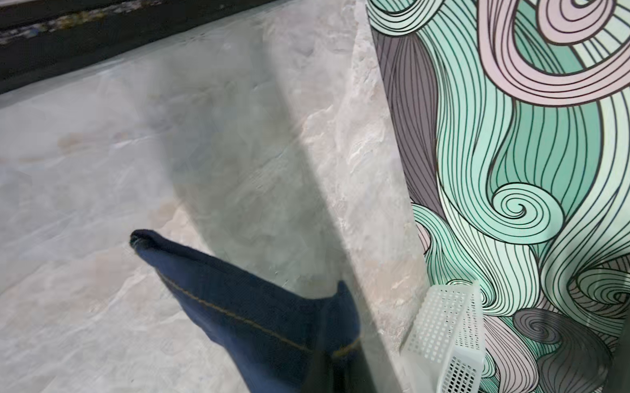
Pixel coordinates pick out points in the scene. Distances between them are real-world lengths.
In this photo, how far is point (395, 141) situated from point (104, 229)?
0.419m

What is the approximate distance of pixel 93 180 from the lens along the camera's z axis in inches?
7.94

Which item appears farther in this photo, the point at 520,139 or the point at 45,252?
the point at 520,139

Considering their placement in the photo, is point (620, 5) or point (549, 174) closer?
point (620, 5)

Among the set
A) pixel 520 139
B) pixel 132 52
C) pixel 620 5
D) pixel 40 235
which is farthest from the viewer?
pixel 520 139

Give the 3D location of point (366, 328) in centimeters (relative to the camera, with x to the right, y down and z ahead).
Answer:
(9.3, 21.8, 48.0)

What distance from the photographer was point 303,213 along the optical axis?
1.126 feet

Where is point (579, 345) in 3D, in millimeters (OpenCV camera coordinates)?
(563, 297, 539)

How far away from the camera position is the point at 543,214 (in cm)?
43.0

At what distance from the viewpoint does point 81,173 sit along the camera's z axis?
19.7 cm

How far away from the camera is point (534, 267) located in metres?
0.501

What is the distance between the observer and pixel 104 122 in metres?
0.201

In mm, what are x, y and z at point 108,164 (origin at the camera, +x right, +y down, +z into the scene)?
(-148, -22, 206)

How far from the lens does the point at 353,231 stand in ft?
1.384

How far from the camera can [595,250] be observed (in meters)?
0.412

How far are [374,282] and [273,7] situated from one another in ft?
1.370

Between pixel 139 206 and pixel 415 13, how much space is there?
1.345 feet

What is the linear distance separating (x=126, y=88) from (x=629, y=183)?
0.585m

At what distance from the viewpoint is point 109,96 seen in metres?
0.201

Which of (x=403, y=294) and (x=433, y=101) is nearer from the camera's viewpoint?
(x=433, y=101)

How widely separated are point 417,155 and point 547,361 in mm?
595

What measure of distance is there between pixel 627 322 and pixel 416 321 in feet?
1.143

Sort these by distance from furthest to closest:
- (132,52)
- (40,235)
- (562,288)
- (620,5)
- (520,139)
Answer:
(562,288)
(520,139)
(620,5)
(132,52)
(40,235)
